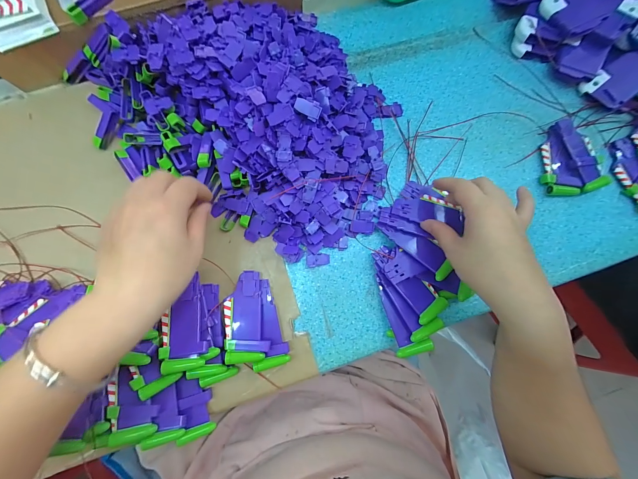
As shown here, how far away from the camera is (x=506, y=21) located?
1.148ft

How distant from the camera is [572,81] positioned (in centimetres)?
32.7

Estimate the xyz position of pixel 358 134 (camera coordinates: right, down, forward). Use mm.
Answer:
(45, -120, 311)

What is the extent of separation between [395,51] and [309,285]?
310mm

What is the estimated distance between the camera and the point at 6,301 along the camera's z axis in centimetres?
27.4

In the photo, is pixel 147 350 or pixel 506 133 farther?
pixel 506 133

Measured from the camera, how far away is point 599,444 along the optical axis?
24.4 cm

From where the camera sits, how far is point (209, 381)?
0.916ft

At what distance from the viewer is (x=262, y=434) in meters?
0.344

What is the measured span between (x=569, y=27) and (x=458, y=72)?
0.119 meters

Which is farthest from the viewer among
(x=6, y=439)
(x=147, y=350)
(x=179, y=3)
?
(x=179, y=3)

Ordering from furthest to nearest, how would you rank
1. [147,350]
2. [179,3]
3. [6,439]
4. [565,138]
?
[565,138] > [179,3] > [147,350] > [6,439]

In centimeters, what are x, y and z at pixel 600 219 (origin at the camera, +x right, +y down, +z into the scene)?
(32.1, -2.3, 31.0)

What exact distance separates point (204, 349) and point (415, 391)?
334mm

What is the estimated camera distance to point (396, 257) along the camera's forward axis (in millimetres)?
289

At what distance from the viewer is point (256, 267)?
307 millimetres

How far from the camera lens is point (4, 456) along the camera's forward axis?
0.583 feet

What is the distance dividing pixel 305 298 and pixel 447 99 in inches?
11.67

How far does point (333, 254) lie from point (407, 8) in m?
0.331

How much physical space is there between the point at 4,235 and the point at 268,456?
378 millimetres

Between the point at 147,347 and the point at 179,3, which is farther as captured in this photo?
the point at 179,3

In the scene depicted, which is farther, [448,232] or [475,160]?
[475,160]

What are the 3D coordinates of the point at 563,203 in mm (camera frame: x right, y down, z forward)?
(284, -41, 317)
